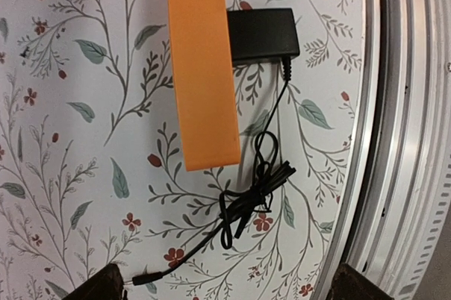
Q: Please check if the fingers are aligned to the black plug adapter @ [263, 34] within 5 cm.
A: no
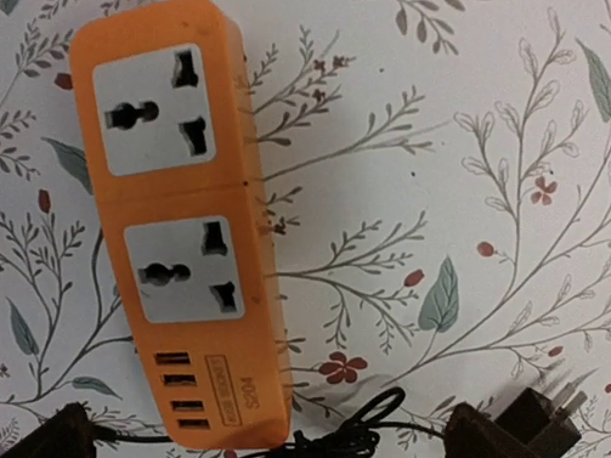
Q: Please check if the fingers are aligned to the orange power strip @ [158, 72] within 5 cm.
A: no
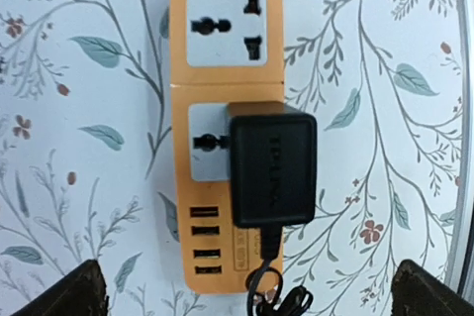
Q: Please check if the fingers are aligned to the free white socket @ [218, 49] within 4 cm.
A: no
